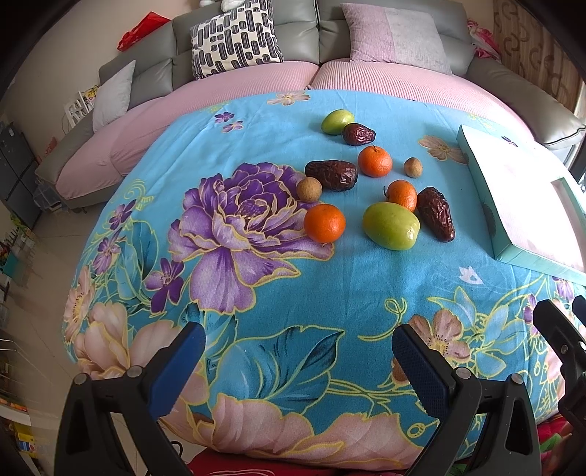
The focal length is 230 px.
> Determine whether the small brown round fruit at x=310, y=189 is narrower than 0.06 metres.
Yes.
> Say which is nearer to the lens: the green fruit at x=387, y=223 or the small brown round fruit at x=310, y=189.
The green fruit.
